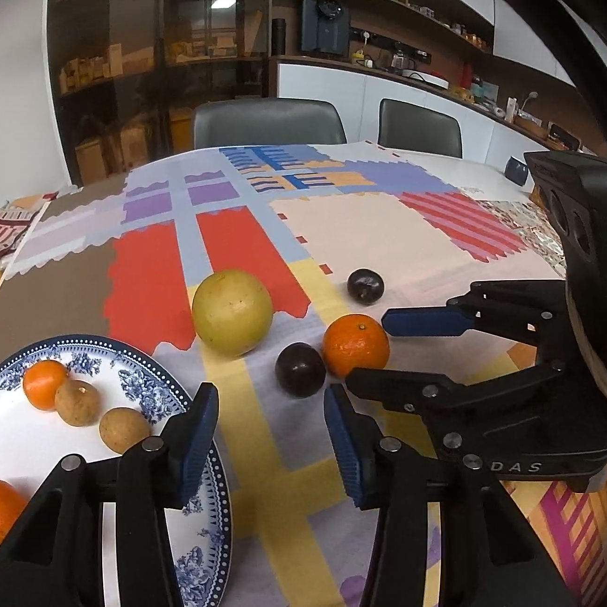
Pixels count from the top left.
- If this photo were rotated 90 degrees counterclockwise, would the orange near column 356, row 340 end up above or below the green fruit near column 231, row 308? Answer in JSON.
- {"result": "above"}
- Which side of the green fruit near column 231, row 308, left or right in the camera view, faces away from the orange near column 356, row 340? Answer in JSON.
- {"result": "left"}
